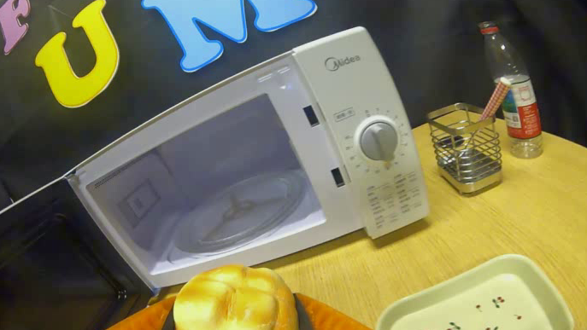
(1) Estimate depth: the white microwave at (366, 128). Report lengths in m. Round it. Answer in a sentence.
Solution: The depth is 0.24 metres.
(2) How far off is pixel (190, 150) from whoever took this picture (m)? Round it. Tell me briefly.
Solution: Somewhere near 0.55 metres.
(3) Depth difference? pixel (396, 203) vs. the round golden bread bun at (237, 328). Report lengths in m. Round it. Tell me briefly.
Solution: Approximately 0.19 metres.
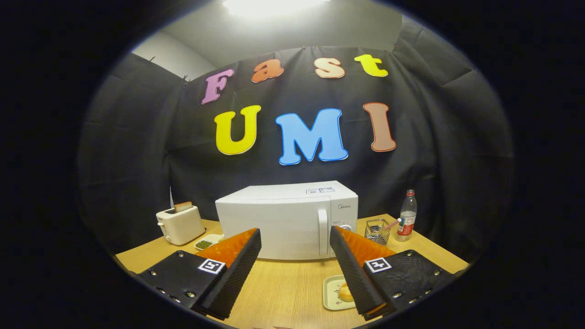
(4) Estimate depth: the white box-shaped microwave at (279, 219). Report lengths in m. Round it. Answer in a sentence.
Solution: The depth is 0.37 metres.
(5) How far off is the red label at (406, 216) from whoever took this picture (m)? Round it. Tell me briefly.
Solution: Somewhere near 0.37 metres.
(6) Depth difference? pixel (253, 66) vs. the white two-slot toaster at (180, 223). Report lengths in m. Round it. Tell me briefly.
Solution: Approximately 0.37 metres.
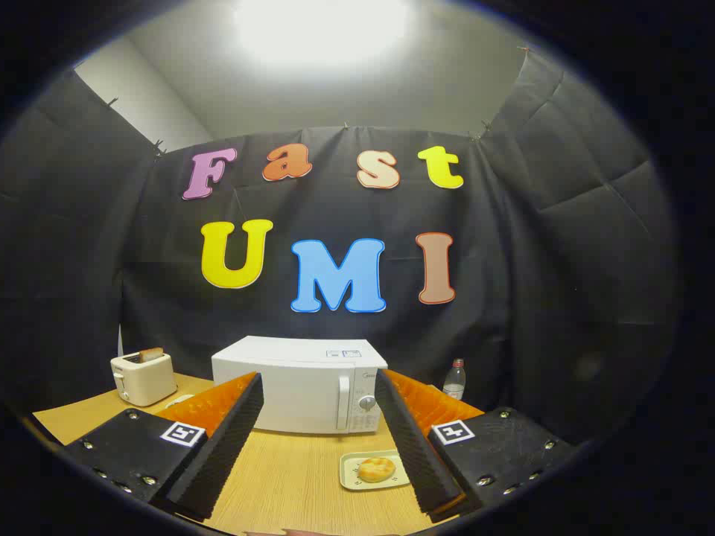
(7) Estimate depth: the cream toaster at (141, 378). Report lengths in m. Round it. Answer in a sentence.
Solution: The depth is 0.39 metres.
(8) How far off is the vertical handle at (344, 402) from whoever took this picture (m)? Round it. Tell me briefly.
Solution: Somewhere near 0.45 metres.
